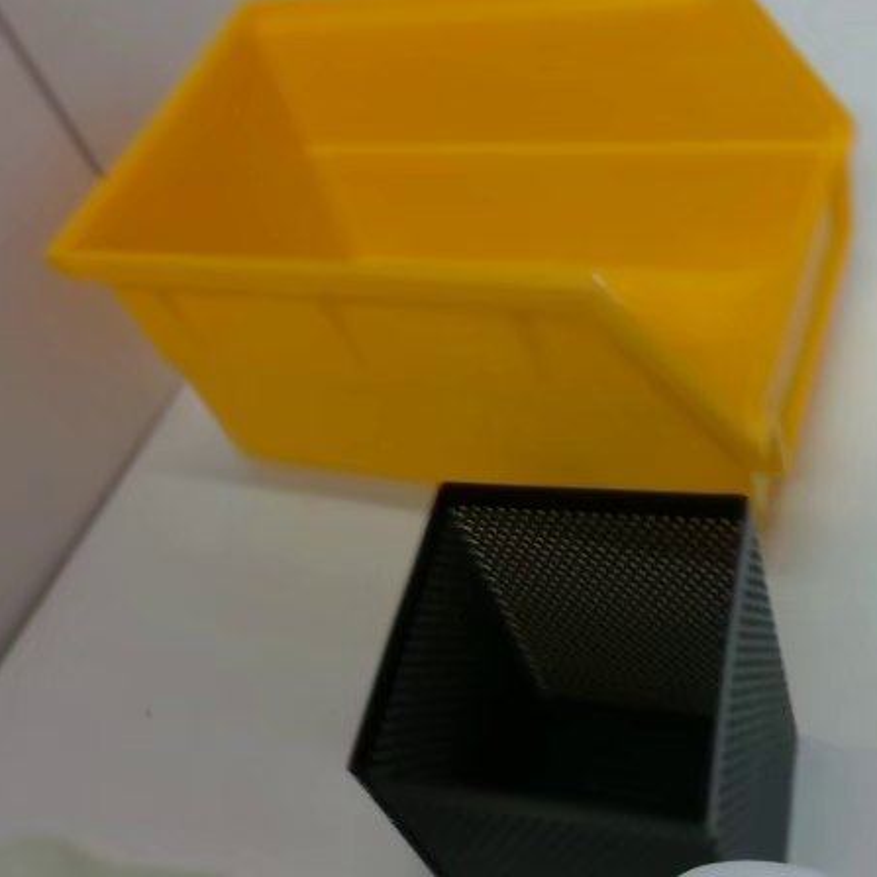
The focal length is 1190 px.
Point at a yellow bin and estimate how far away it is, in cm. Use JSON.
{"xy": [481, 230], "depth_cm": 47.7}
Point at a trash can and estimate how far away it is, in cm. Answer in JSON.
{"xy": [577, 719], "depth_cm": 35.1}
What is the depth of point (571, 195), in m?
0.45
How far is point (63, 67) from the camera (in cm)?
43.7
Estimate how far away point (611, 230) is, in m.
0.45
